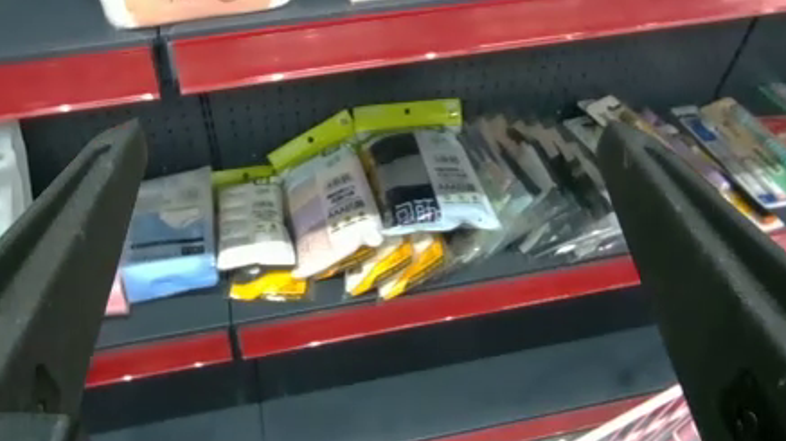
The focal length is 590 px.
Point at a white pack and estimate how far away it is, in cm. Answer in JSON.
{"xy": [254, 233], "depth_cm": 78.9}
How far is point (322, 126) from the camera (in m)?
0.860
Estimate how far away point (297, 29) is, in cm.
45.0
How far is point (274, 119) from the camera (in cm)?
88.0
